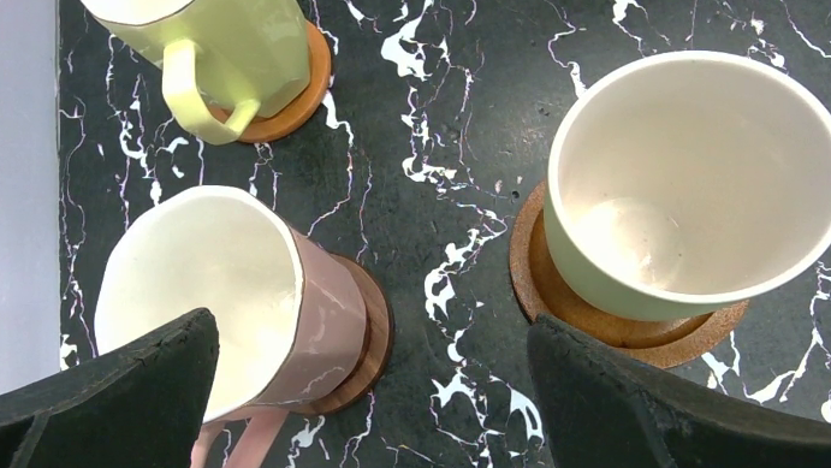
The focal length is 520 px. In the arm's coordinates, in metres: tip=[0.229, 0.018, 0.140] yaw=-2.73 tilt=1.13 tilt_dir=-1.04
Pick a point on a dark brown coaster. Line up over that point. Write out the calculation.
Dark brown coaster: pixel (379, 336)
Spot straight below the gripper: (434, 347)
Offset right in the picture ≈ -0.028 m
Offset up in the picture ≈ 0.006 m
Picture right, in the arm's axes = (cos(yaw), sin(yaw)) = (cos(-2.73), sin(-2.73)) = (-0.916, -0.400)
Picture up, in the arm's axes = (-sin(yaw), cos(yaw)) = (0.400, -0.916)
Move = offset right × picture right + offset up × picture up = -0.028 × (-0.916, -0.400) + 0.006 × (0.400, -0.916) = (0.028, 0.006) m
New position = tip + move = (0.229, 0.018) + (0.028, 0.006) = (0.257, 0.024) m
Length of the move = √(0.028² + 0.006²) = 0.029 m
Lined up before the move (within 0.02 m)? 0.029 ≥ 0.02, so no
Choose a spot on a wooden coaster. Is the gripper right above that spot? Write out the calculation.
Wooden coaster: pixel (663, 343)
Spot straight below the gripper: (434, 347)
Offset right in the picture ≈ 0.108 m
Offset up in the picture ≈ -0.001 m
Picture right, in the arm's axes = (cos(yaw), sin(yaw)) = (cos(-2.73), sin(-2.73)) = (-0.916, -0.400)
Picture up, in the arm's axes = (-sin(yaw), cos(yaw)) = (0.400, -0.916)
Move = offset right × picture right + offset up × picture up = 0.108 × (-0.916, -0.400) + (-0.001) × (0.400, -0.916) = (-0.099, -0.042) m
New position = tip + move = (0.229, 0.018) + (-0.099, -0.042) = (0.130, -0.024) m
Length of the move = √((-0.099)² + (-0.042)²) = 0.108 m
Lined up (within 0.02 m)? 0.108 ≥ 0.02, so no
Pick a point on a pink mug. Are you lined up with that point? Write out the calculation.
Pink mug: pixel (209, 253)
Spot straight below the gripper: (434, 347)
Offset right in the picture ≈ -0.076 m
Offset up in the picture ≈ 0.033 m
Picture right, in the arm's axes = (cos(yaw), sin(yaw)) = (cos(-2.73), sin(-2.73)) = (-0.916, -0.400)
Picture up, in the arm's axes = (-sin(yaw), cos(yaw)) = (0.400, -0.916)
Move = offset right × picture right + offset up × picture up = -0.076 × (-0.916, -0.400) + 0.033 × (0.400, -0.916) = (0.083, 0.000) m
New position = tip + move = (0.229, 0.018) + (0.083, 0.000) = (0.312, 0.018) m
Length of the move = √(0.083² + 0.000²) = 0.083 m
Lined up (within 0.02 m)? 0.083 ≥ 0.02, so no
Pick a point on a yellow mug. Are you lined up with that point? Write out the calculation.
Yellow mug: pixel (206, 17)
Spot straight below the gripper: (434, 347)
Offset right in the picture ≈ -0.080 m
Offset up in the picture ≈ 0.135 m
Picture right, in the arm's axes = (cos(yaw), sin(yaw)) = (cos(-2.73), sin(-2.73)) = (-0.916, -0.400)
Picture up, in the arm's axes = (-sin(yaw), cos(yaw)) = (0.400, -0.916)
Move = offset right × picture right + offset up × picture up = -0.080 × (-0.916, -0.400) + 0.135 × (0.400, -0.916) = (0.127, -0.092) m
New position = tip + move = (0.229, 0.018) + (0.127, -0.092) = (0.356, -0.074) m
Length of the move = √(0.127² + (-0.092)²) = 0.157 m
Lined up (within 0.02 m)? 0.157 ≥ 0.02, so no
